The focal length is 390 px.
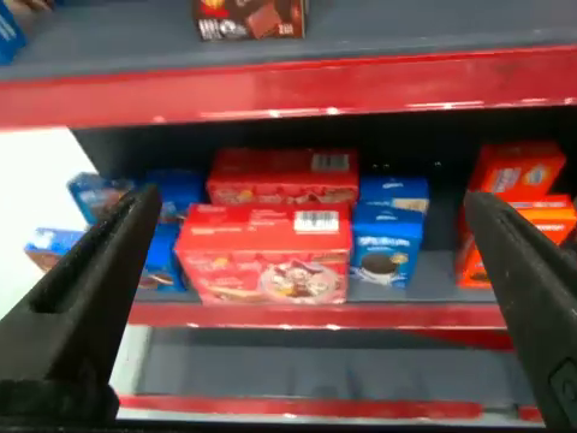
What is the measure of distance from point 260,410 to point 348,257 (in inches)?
24.85

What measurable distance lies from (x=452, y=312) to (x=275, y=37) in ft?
1.681

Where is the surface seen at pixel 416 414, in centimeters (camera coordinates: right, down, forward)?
(31.0, 48.0, 93.9)

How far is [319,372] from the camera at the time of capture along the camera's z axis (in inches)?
39.56

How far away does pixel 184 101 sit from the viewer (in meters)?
0.324

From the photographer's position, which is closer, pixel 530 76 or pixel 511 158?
pixel 530 76

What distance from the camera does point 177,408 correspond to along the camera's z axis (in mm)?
996

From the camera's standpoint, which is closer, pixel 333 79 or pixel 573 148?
pixel 333 79

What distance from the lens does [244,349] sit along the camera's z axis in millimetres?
1051

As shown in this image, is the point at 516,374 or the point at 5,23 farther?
the point at 516,374

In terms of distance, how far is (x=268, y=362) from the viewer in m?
1.028

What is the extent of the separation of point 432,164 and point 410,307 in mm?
303

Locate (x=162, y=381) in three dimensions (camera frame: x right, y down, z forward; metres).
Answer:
(-0.334, 0.439, 1.020)

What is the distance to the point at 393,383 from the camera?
0.974 metres

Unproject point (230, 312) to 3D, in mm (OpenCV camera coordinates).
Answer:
(-99, 161, 655)

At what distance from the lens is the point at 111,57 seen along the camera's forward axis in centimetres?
33.3

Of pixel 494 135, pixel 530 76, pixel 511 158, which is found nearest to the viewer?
pixel 530 76

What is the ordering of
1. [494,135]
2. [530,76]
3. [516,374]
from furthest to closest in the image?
1. [516,374]
2. [494,135]
3. [530,76]

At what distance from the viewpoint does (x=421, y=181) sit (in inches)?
24.18

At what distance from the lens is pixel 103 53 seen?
1.107 feet

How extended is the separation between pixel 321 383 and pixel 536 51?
0.894m

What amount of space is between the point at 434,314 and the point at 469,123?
0.347m

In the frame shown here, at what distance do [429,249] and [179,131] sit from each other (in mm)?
521
